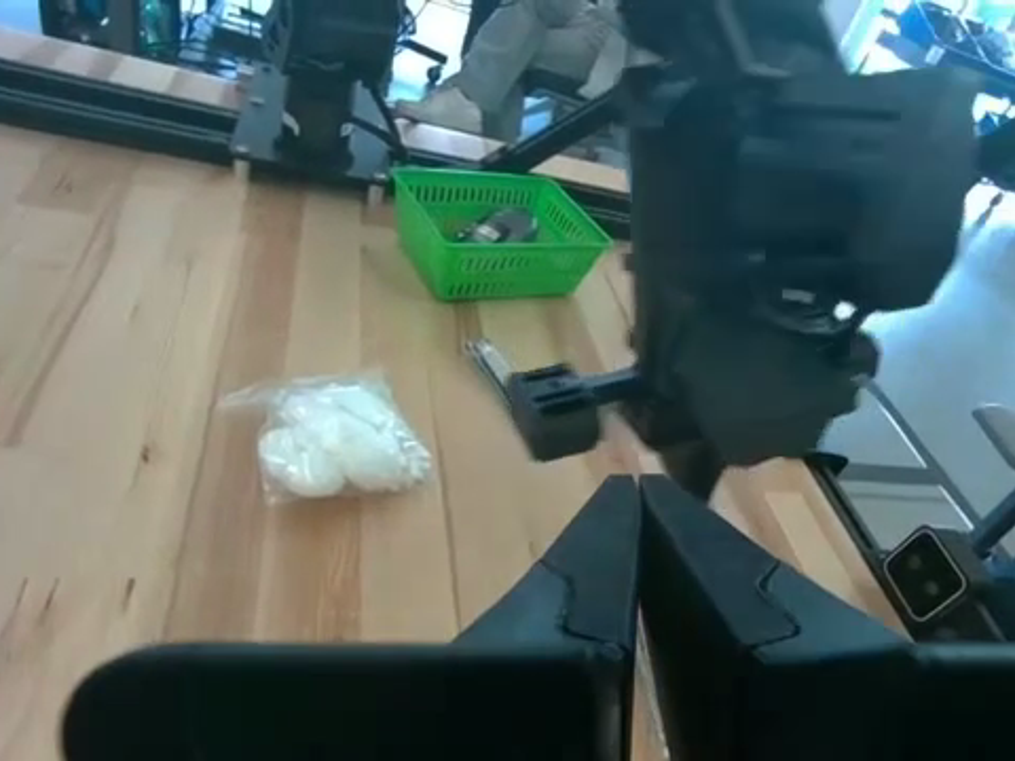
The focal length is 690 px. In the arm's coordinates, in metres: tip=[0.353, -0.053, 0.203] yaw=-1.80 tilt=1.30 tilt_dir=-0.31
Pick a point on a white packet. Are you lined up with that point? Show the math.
White packet: pixel (337, 447)
Spot straight below the gripper: below the image
Offset right in the image: about -0.086 m
Offset up in the image: about 0.181 m
Image right, in the arm's axes = (cos(yaw), sin(yaw)) = (cos(-1.80), sin(-1.80)) = (-0.227, -0.974)
Image up, in the arm's axes = (-sin(yaw), cos(yaw)) = (0.974, -0.227)
Move = offset right * image right + offset up * image up = -0.086 * (-0.227, -0.974) + 0.181 * (0.974, -0.227) = (0.196, 0.043) m
New position = tip + move = (0.353, -0.053) + (0.196, 0.043) = (0.549, -0.010) m
Length of the move = sqrt(0.196^2 + 0.043^2) = 0.201 m
Lined up (within 0.02 m)? 0.201 >= 0.02, so no
